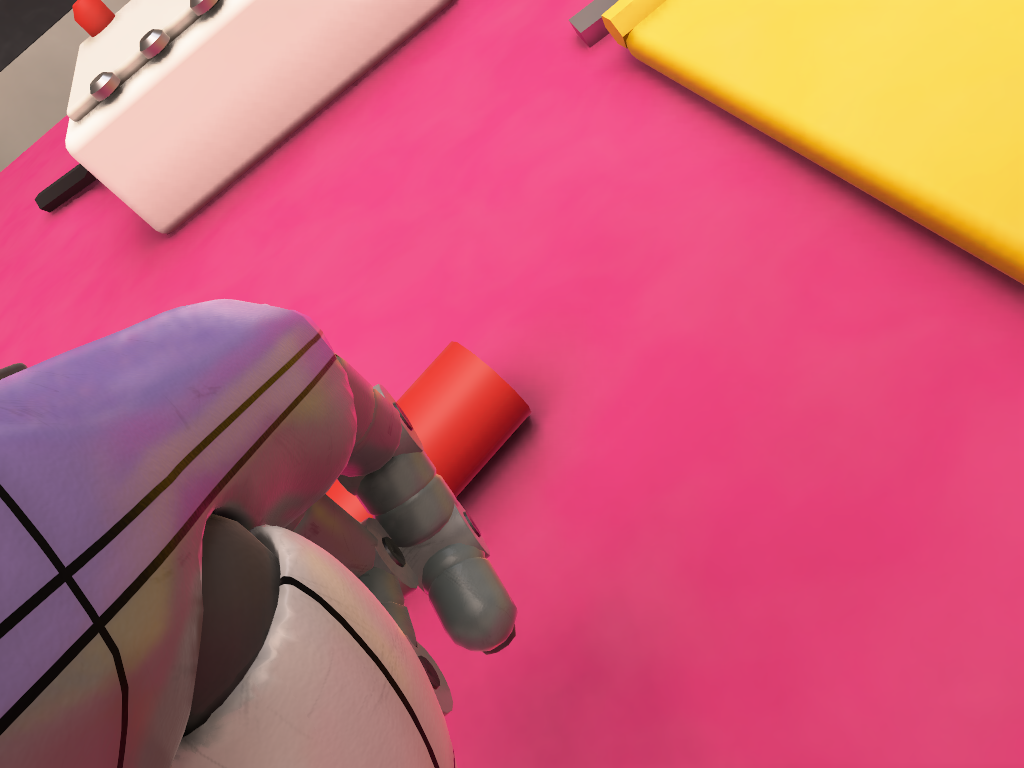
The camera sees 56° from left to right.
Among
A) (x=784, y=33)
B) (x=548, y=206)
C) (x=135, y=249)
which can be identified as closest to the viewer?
(x=784, y=33)

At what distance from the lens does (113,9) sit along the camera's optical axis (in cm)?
239.3

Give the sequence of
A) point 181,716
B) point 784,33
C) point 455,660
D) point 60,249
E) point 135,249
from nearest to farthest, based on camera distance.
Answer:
point 181,716, point 455,660, point 784,33, point 135,249, point 60,249

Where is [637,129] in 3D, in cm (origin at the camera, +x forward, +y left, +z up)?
(35.6, -4.6, 9.4)

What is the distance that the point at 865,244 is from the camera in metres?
0.261

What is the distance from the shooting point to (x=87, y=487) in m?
0.074

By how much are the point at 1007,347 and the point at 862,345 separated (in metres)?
0.033

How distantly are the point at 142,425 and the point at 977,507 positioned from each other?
17.5 cm

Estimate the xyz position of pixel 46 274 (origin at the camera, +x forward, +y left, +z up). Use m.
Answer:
(0.645, 0.311, 0.073)

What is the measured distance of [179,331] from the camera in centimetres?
11.2

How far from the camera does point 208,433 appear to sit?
0.094 metres

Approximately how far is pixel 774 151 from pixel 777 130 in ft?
0.040

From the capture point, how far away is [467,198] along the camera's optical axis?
395mm

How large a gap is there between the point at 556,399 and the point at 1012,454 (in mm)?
128

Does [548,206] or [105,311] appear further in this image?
[105,311]

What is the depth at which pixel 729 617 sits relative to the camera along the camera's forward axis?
0.217m

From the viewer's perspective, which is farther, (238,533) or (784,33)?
(784,33)

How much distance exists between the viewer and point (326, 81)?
20.89 inches

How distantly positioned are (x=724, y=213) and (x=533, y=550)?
0.399 ft

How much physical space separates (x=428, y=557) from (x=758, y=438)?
3.90 inches

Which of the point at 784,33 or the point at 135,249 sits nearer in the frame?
the point at 784,33

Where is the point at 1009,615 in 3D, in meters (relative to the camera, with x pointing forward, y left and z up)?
(0.185, -0.095, -0.044)

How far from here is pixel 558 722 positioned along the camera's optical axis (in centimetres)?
22.6
